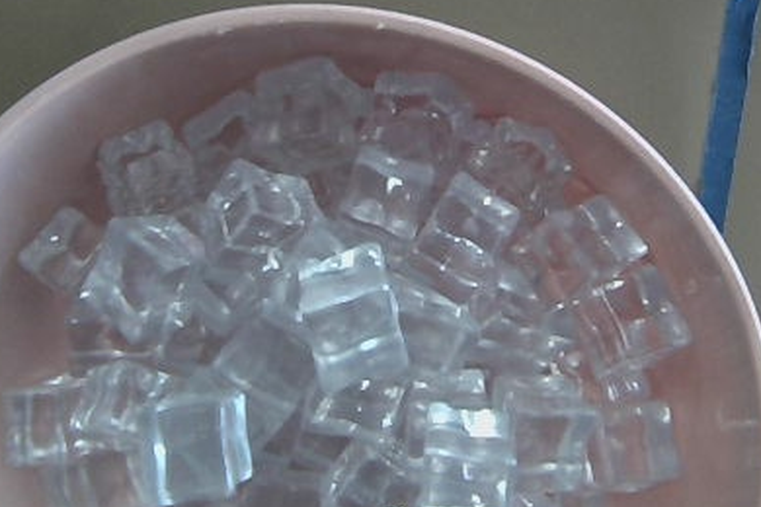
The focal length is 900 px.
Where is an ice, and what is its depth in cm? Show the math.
Pixel: (147, 164)
Edge pixels: (105, 181), (189, 158)
Size in the image = √((189 − 105)² + (181 − 158)²) = 87 px
Actual size ≈ 2.2 cm
Depth = focal length × actual size / size in the image = 900 × 2.2 / 87 = 22.8 cm
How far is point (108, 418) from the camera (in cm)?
23.3
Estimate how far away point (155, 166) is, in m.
0.239
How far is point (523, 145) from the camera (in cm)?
23.8
